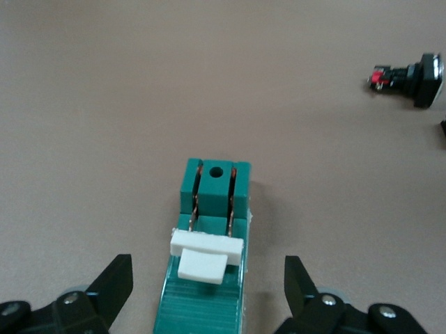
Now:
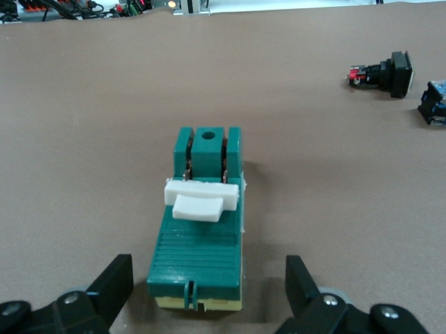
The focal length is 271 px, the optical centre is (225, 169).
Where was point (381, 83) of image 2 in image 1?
[405, 90]
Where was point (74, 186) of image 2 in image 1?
[82, 200]
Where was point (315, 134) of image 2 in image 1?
[327, 151]
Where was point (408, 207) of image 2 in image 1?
[413, 248]
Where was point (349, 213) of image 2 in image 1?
[353, 251]
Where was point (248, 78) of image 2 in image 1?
[262, 73]
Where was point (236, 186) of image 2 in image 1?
[241, 240]
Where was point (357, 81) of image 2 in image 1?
[379, 86]
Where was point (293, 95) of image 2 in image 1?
[309, 98]
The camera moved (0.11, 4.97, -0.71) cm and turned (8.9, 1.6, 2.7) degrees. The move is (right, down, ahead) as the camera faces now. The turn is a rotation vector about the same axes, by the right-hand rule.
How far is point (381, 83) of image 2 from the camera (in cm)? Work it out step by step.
Same point in image 1: (405, 90)
Lens distortion: small
With the camera's turn undone = (405, 90) rotated by (-8.9, -1.6, -2.7) degrees = (386, 127)
Shift in y = 127 − 83 = 44 px
Pixels from centre = 127 − 169 = -42 px
Depth = (focal length × move down − pixels from centre × move ahead) ÷ shift = (271 × 4.97 − (-42) × (-0.71)) ÷ 44 = (1346.87 − 29.82) ÷ 44 = 1317.05 ÷ 44 = 29.9 cm
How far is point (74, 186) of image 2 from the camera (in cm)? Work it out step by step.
Same point in image 1: (82, 200)
Lens distortion: small
With the camera's turn undone = (82, 200) rotated by (-8.9, -1.6, -2.7) degrees = (70, 252)
Shift in y = 252 − 186 = 66 px
Pixels from centre = 252 − 169 = 83 px
Depth = (focal length × move down − pixels from centre × move ahead) ÷ shift = (271 × 4.97 − 83 × (-0.71)) ÷ 66 = (1346.87 − (-58.93)) ÷ 66 = 1405.8 ÷ 66 = 21.3 cm
